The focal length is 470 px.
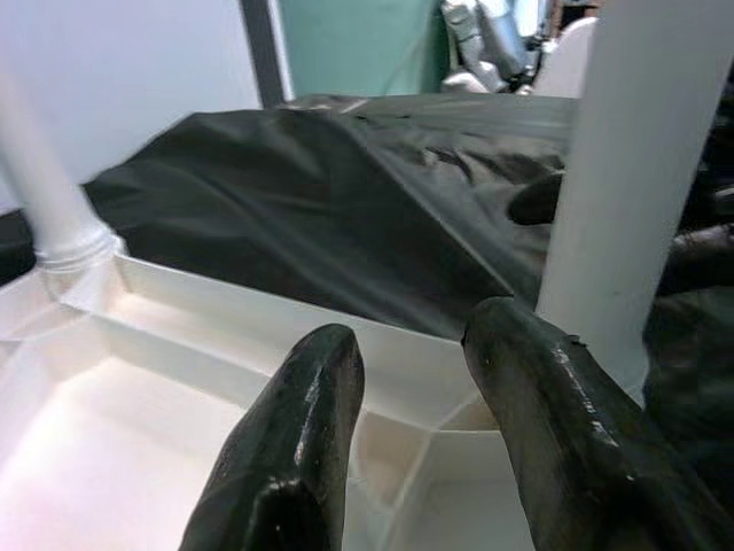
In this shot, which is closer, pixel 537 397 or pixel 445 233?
pixel 537 397

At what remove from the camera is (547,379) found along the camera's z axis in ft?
0.225

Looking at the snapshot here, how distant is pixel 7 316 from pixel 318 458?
34.0 cm

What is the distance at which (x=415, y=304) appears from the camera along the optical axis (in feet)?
1.066

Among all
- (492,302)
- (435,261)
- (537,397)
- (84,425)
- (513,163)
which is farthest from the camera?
(513,163)

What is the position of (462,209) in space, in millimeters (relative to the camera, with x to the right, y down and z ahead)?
(83, -59, 425)

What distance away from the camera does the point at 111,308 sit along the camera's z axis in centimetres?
32.9

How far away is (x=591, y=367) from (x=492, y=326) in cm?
2.4

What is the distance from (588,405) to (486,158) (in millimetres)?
483

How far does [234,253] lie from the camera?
0.375 meters

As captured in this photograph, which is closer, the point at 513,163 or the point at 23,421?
the point at 23,421

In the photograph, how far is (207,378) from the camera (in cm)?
25.9

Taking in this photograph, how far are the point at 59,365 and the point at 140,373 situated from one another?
1.97 inches

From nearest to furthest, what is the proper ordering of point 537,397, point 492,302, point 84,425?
point 537,397
point 492,302
point 84,425

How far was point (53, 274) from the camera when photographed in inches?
12.81

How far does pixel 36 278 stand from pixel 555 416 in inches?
14.57

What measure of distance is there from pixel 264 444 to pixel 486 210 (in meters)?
0.389

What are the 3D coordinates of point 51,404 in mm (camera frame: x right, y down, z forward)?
(-185, 75, 267)

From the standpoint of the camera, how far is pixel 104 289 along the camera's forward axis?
0.330 meters

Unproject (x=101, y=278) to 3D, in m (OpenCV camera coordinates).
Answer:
(-0.192, 0.002, 0.329)

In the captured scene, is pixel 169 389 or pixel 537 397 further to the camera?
pixel 169 389

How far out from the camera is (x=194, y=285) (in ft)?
0.994

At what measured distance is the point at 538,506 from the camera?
6.8 cm
